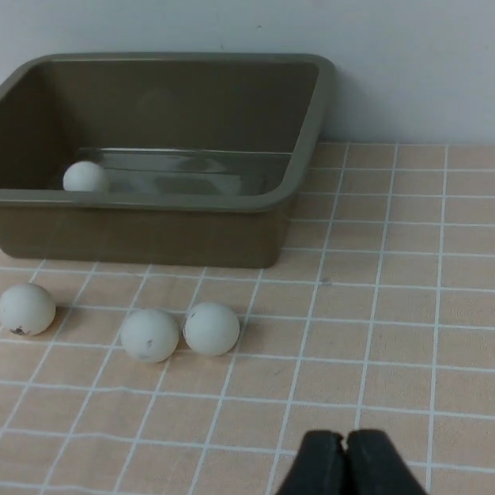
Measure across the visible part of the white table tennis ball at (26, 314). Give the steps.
True size ≈ 3.9 cm
Edges: (22, 284), (30, 335)
Apparent size = √((30 − 22)² + (335 − 284)²) = 52 px
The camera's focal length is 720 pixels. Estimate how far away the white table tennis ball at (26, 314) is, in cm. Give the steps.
Depth = focal length × true size ÷ apparent size = 720 × 3.9 ÷ 52 = 54.0 cm
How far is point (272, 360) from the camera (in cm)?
51.4
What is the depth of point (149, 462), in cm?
46.4
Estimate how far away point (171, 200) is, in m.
0.516
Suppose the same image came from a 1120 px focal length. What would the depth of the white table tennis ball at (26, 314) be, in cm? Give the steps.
Depth = focal length × true size ÷ apparent size = 1120 × 3.9 ÷ 52 = 84.0 cm
